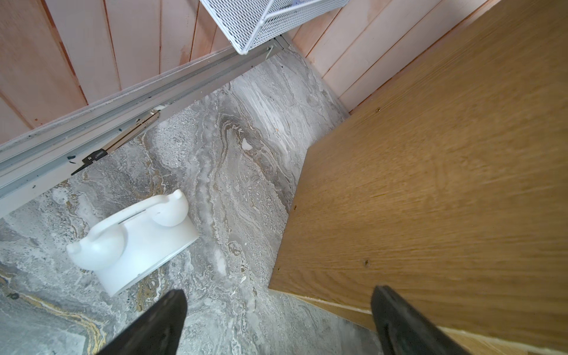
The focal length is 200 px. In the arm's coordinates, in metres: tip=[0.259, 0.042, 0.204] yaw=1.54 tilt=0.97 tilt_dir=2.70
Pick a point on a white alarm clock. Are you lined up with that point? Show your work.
White alarm clock: pixel (132, 243)
Spot straight below the gripper: (202, 278)
Offset right in the image ~ -0.073 m
Offset up in the image ~ 0.029 m
Image right, in the arm's axes = (cos(yaw), sin(yaw)) = (cos(1.54), sin(1.54)) = (0.031, 1.000)
Image up, in the arm's axes = (-sin(yaw), cos(yaw)) = (-1.000, 0.031)
Move = offset right * image right + offset up * image up = -0.073 * (0.031, 1.000) + 0.029 * (-1.000, 0.031) = (-0.031, -0.072) m
Target = tip + move = (0.259, 0.042) + (-0.031, -0.072) = (0.228, -0.030) m
Length of the move = sqrt((-0.031)**2 + (-0.072)**2) = 0.078 m
Lined up (within 0.02 m)? 0.078 >= 0.02, so no
